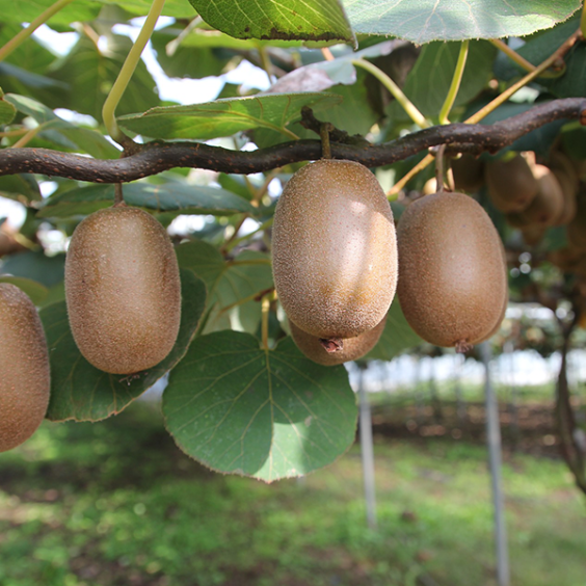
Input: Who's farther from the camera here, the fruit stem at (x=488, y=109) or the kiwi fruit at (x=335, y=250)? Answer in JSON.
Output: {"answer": "fruit stem"}
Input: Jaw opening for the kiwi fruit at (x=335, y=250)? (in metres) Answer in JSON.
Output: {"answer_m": 0.047}
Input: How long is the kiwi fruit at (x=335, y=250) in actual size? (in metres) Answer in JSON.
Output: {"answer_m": 0.068}
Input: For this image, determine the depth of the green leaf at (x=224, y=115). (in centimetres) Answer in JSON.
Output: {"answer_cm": 33.3}
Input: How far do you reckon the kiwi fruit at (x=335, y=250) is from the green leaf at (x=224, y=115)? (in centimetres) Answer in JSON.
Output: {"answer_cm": 8.5}
